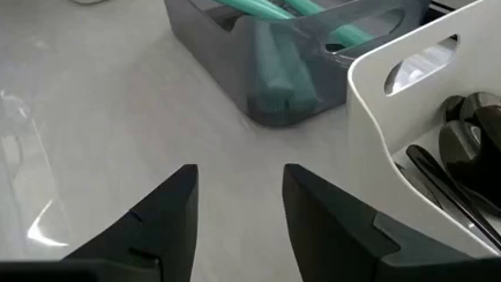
Prompt: would 4.2 centimeters of forward travel leave the gripper short of the dark spoon near (476, 168)
(yes/no)
Response: yes

Prompt: From the wrist camera view, is the dark spoon near (476, 168) on the gripper's left side? (yes/no)
Response: no

